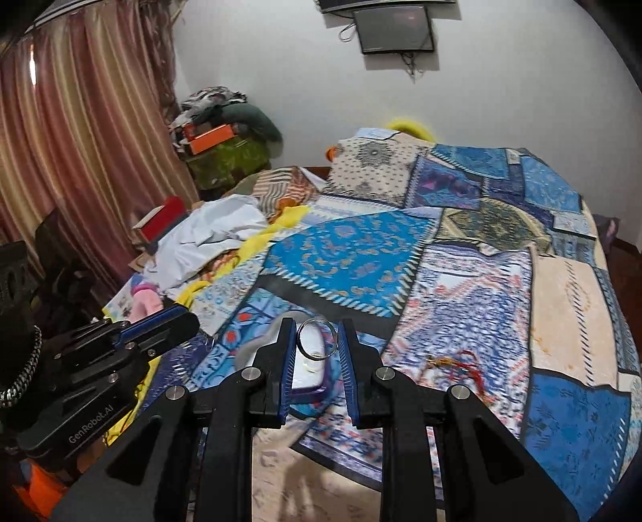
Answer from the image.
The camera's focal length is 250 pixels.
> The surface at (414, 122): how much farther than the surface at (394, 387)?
110.1cm
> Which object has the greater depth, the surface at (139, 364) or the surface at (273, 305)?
the surface at (273, 305)
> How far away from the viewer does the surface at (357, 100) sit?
122.7cm
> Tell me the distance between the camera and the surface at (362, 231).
40.7cm
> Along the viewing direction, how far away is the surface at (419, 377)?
18.1cm
